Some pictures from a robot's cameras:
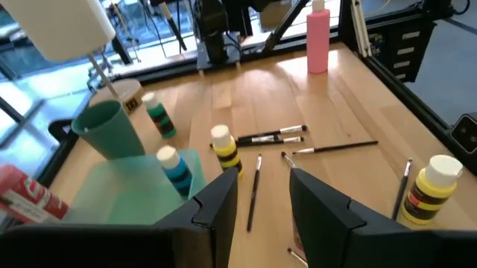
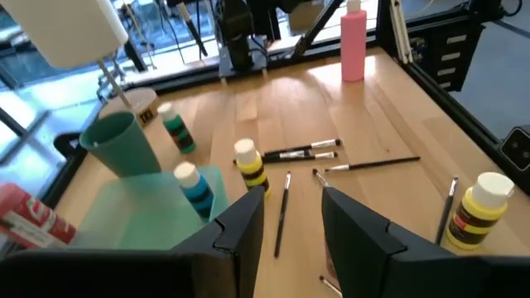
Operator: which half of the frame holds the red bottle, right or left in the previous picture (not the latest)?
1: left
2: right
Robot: 1: left
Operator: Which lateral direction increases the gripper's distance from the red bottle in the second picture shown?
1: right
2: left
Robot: 1: right
